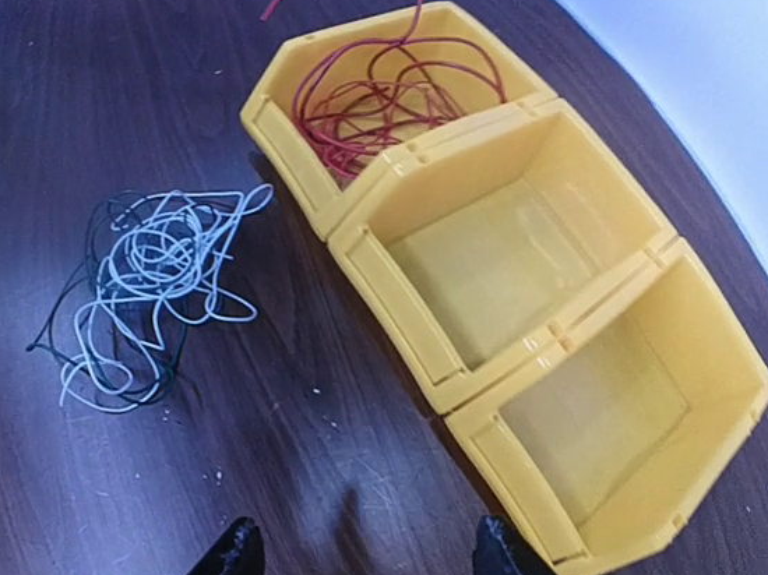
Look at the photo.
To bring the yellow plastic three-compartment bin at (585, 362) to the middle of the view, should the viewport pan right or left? right
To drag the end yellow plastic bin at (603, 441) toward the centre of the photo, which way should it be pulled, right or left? left
